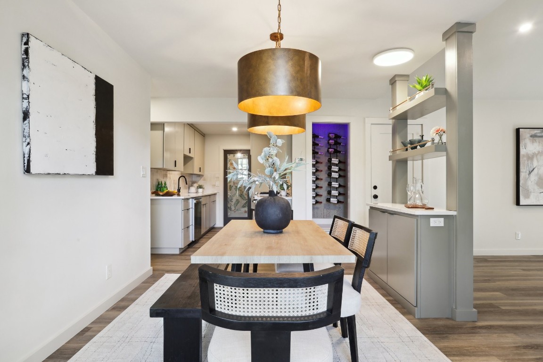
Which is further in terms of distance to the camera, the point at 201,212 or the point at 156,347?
the point at 201,212

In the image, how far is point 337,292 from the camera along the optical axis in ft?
3.11

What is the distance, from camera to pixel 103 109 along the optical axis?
2574 mm

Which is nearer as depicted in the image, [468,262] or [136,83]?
[468,262]

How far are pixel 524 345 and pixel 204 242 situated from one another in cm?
461

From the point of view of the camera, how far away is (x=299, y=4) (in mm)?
2256

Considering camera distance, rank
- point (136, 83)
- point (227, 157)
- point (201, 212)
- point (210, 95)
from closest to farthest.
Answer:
1. point (136, 83)
2. point (210, 95)
3. point (201, 212)
4. point (227, 157)

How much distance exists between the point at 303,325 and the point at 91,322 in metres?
2.24

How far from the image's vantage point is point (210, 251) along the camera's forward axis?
1.53 metres

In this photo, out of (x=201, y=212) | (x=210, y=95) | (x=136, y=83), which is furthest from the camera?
(x=201, y=212)

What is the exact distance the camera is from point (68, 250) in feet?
7.10

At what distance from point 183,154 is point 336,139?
3.05 metres

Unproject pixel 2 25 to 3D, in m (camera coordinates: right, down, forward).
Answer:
(-1.45, -0.84, 1.64)

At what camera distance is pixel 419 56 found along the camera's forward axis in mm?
3205

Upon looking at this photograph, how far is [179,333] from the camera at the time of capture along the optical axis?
148 centimetres

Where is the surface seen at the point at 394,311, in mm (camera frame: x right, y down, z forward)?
(1056, 1121, 2613)

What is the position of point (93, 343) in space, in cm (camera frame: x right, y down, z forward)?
(-122, 111, 207)

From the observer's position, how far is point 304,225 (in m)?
2.52

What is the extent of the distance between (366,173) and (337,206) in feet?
5.28

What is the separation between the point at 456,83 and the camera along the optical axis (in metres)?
2.48

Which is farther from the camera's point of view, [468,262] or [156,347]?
[468,262]

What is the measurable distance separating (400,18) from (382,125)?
2.59m

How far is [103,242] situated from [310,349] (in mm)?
2223
